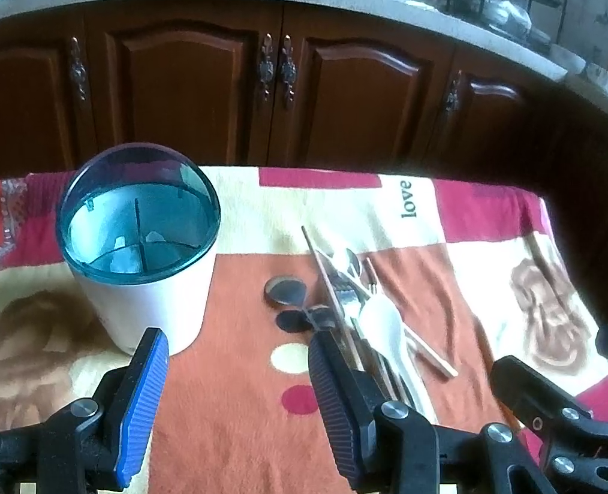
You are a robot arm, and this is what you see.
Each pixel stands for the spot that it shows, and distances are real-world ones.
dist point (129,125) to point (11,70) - 321 millimeters
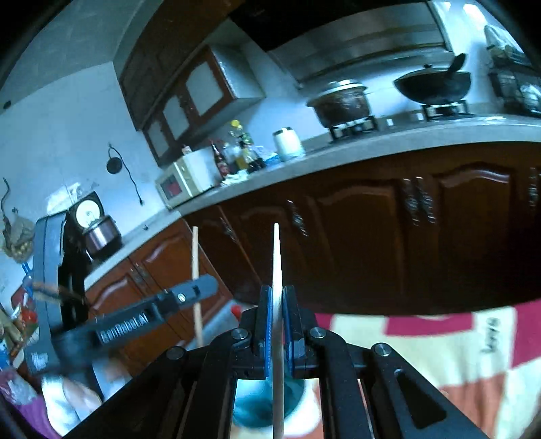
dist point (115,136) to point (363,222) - 1889 millimeters
